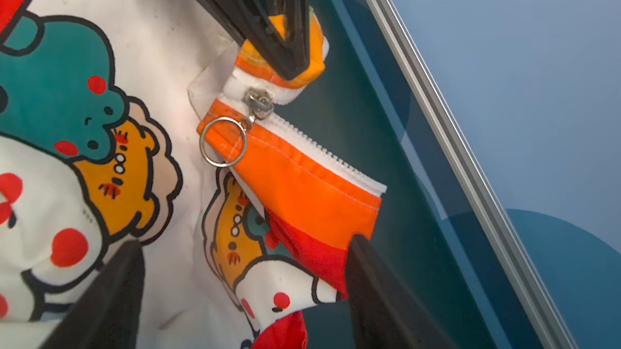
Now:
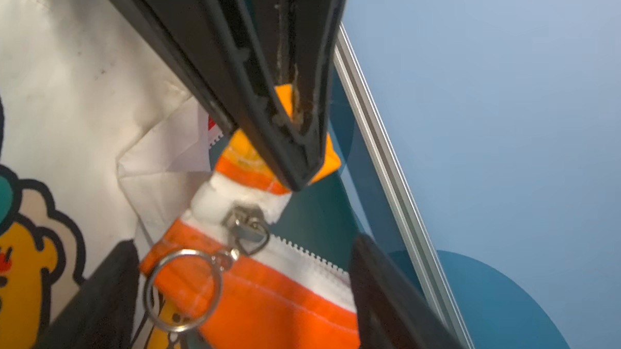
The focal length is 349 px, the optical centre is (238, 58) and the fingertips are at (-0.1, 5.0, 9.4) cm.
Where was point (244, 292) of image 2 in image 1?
[263, 148]
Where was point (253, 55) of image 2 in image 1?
out of view
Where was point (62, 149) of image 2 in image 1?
[150, 79]
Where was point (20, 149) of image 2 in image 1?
[125, 77]
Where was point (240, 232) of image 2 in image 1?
[254, 104]
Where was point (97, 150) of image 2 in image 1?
[174, 81]
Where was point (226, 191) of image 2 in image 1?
[243, 79]
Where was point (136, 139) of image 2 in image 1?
[198, 74]
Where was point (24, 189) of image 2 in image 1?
[130, 102]
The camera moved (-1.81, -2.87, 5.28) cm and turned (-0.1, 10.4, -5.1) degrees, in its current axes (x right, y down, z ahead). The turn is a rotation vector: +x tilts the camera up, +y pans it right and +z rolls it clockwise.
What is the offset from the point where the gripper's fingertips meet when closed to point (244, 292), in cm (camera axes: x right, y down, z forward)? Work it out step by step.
In image 1: (263, 148)
Lens distortion: small
Corrected for the turn = (263, 148) rotated by (0.1, -10.4, 5.1) degrees = (191, 147)
Disparity in y = 147 - 292 = -145 px
Pixels from centre = 147 - 58 = 89 px
Depth = (focal length · move down - pixels from centre · move ahead) / disparity = (349 · (-2.87) - 89 · 5.28) / (-145) = (-1001.63 - 469.92) / (-145) = -1471.55 / (-145) = 10.1 cm
Right of the camera ≈ 0.2 cm
Down from the camera ≈ 6.4 cm
Offset = (right, down, depth) - fingertips = (0.2, 6.4, 10.1) - (-0.1, 5.0, 9.4) = (0.3, 1.4, 0.7) cm
If I closed now, would that point be between the fingertips? maybe
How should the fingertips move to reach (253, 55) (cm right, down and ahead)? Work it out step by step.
In image 1: out of view, so can't triangulate
Estimated depth ≈ 7.8 cm
Right of the camera = (x - centre x) · depth / focal length = (253 - 238) · 7.8 / 349 = 0.3 cm
Down from the camera = (y - centre y) · depth / focal length = (55 - 58) · 7.8 / 349 = -0.1 cm
Offset = (right, down, depth) - fingertips = (0.3, -0.1, 7.8) - (-0.1, 5.0, 9.4) = (0.4, -5.1, -1.6) cm
If I closed now, would that point be between the fingertips? no
